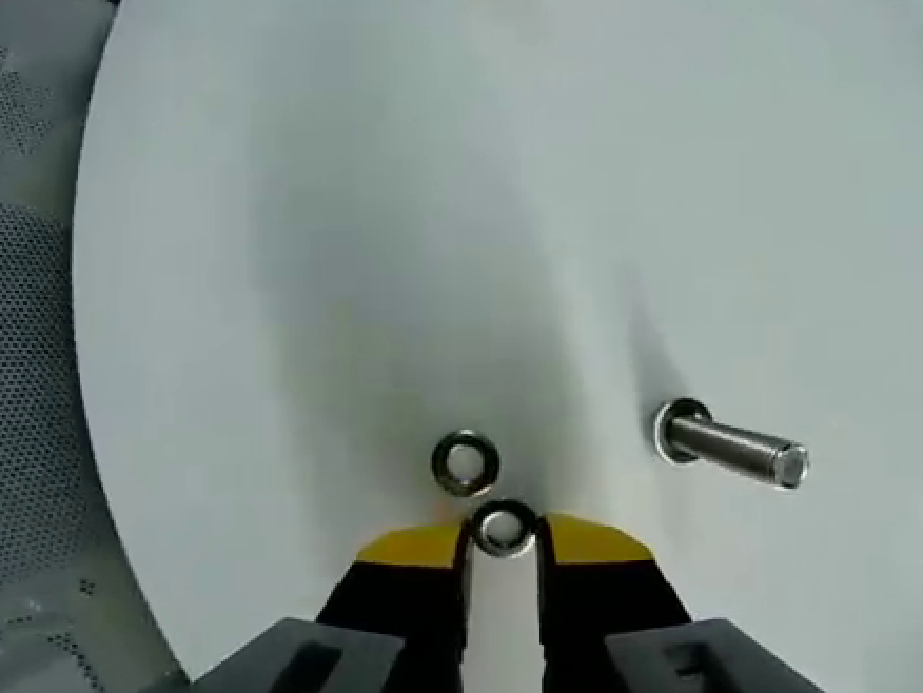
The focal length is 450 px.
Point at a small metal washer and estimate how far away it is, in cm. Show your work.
Pixel: (464, 487)
Endpoints: (434, 448), (496, 479)
Span in pixels = √((496 − 434)² + (479 − 448)²) = 69 px
Physical span ≈ 2.0 cm
Depth = focal length × physical span ÷ span in pixels = 450 × 2.0 ÷ 69 = 13.0 cm
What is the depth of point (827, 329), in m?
0.124
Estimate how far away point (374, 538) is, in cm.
12.1
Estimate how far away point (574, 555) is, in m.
0.085
